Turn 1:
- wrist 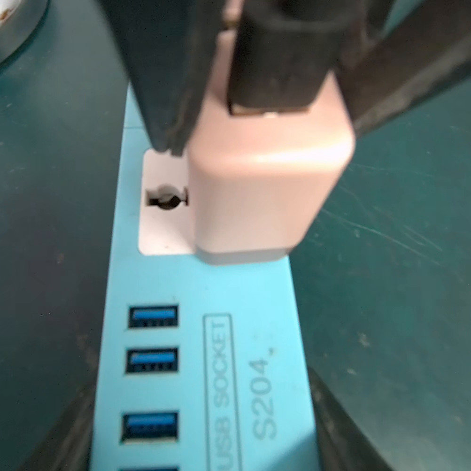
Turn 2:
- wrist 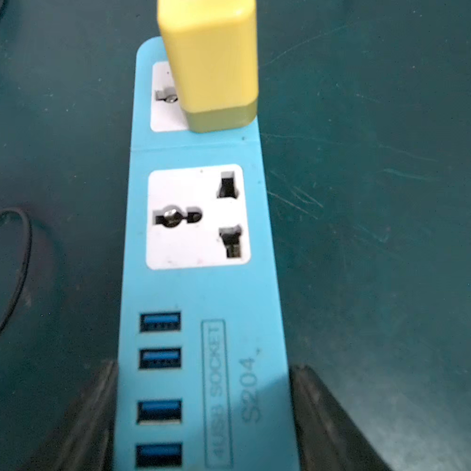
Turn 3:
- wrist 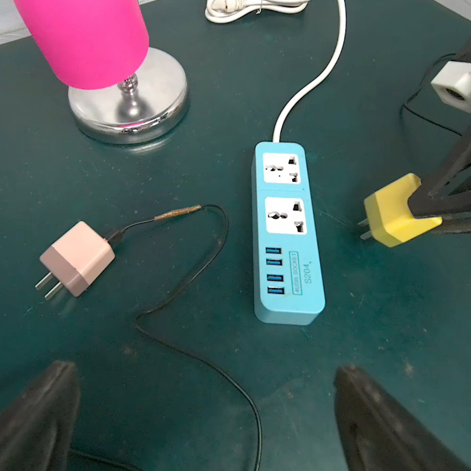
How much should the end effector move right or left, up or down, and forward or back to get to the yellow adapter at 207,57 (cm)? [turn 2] 0 to the left, then 8 up, then 3 forward
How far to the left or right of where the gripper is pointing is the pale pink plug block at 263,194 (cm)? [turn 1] 1 to the right
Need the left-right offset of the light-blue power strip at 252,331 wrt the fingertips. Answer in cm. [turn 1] 1 to the right
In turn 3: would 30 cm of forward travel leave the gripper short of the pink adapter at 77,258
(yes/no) No
